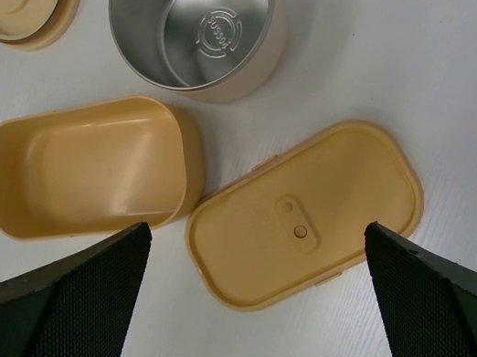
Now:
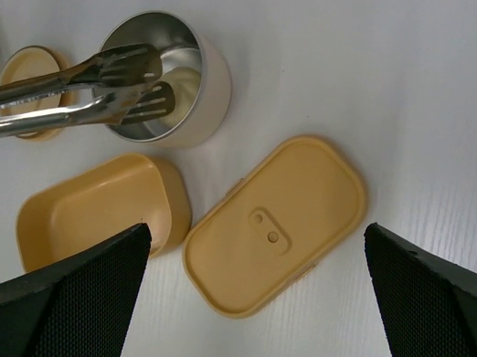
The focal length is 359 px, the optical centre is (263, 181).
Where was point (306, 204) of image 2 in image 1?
[349, 202]
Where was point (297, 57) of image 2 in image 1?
[375, 22]
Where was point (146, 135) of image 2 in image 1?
[167, 77]
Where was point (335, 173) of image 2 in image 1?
[392, 175]
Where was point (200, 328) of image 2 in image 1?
[193, 311]
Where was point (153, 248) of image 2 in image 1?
[152, 214]
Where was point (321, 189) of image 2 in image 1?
[370, 189]
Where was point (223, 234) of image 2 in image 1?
[241, 215]
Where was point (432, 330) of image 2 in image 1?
on the gripper
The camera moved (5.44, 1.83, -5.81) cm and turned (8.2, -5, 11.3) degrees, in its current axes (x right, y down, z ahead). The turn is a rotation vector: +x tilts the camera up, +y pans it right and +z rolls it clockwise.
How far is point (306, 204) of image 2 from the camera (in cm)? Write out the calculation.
Match in image 1: (349, 202)
Lens distortion: small
Corrected for the turn = (349, 202) rotated by (-8.2, 5, -11.3) degrees = (392, 234)
Shift in x = 392 - 306 = 86 px
Pixels from centre = 392 - 263 = 129 px
Depth = (focal length · move right - pixels from centre · move ahead) / shift = (359 · 5.44 - 129 · (-5.81)) / 86 = (1952.96 - (-749.49)) / 86 = 2702.45 / 86 = 31.4 cm
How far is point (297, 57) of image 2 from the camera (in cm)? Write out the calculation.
Match in image 1: (375, 22)
Lens distortion: small
Corrected for the turn = (375, 22) rotated by (-8.2, 5, -11.3) degrees = (375, 56)
Shift in x = 375 - 297 = 78 px
Pixels from centre = 375 - 263 = 112 px
Depth = (focal length · move right - pixels from centre · move ahead) / shift = (359 · 5.44 - 112 · (-5.81)) / 78 = (1952.96 - (-650.72)) / 78 = 2603.68 / 78 = 33.4 cm
